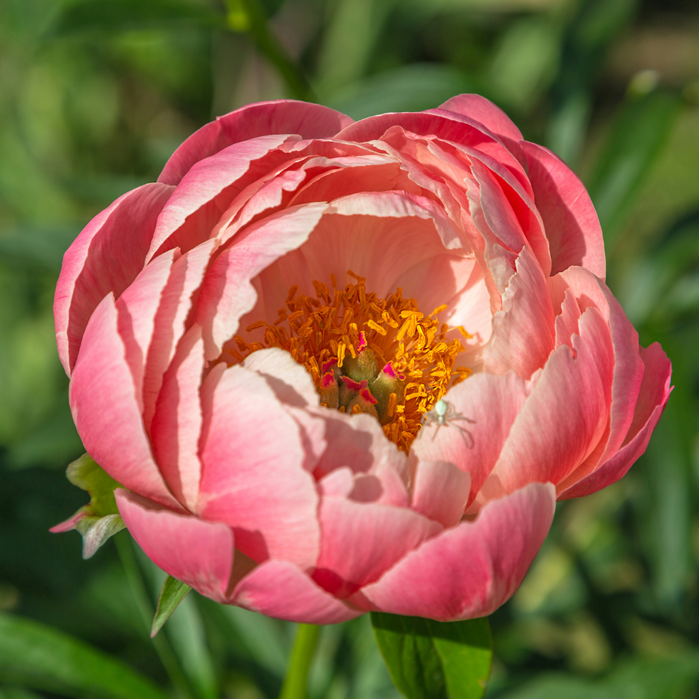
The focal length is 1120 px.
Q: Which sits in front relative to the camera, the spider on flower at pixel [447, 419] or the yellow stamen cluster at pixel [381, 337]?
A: The spider on flower.
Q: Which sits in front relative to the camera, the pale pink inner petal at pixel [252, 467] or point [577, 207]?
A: The pale pink inner petal at pixel [252, 467].
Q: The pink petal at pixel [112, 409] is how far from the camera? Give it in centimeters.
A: 20 cm.
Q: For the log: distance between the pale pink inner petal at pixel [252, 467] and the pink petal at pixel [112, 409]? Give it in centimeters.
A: 3 cm.
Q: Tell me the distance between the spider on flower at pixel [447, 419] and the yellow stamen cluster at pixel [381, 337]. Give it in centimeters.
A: 6 cm.
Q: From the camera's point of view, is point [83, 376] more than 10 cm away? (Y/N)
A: Y.
